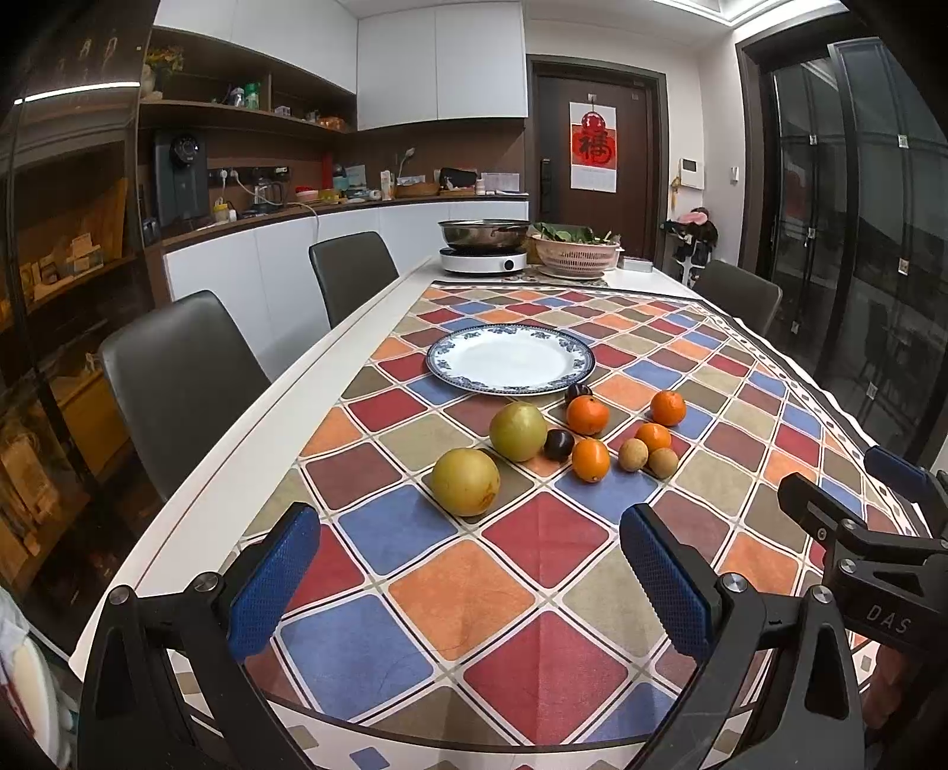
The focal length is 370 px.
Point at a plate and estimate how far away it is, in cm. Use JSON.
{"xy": [498, 359], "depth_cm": 47.5}
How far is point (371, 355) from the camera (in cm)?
50.6
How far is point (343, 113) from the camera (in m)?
1.64
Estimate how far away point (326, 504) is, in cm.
26.7
